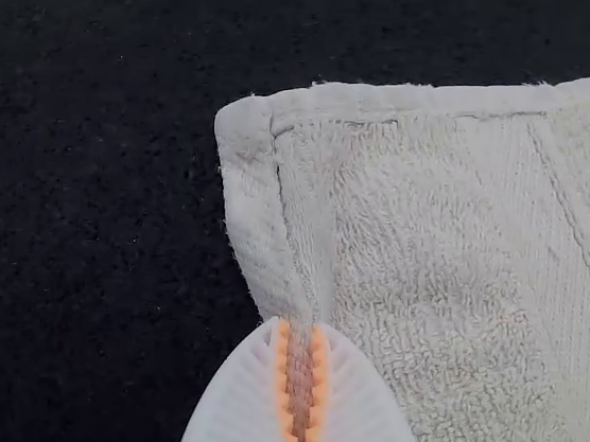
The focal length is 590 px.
> From where this photo was taken, how far away is the spot at column 190, row 235 (centimeters)?
13 cm
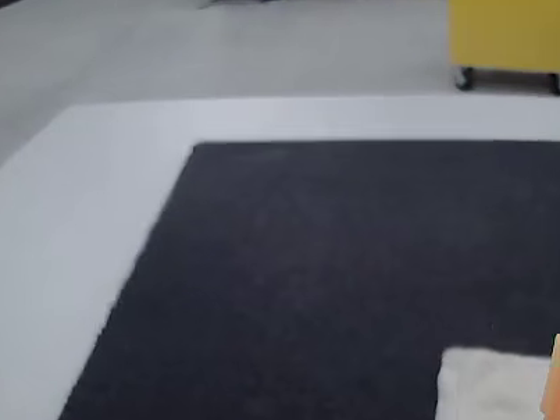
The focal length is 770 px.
> From where this photo was taken, how far away is the spot at column 85, row 289 (centimeters)?
61 cm
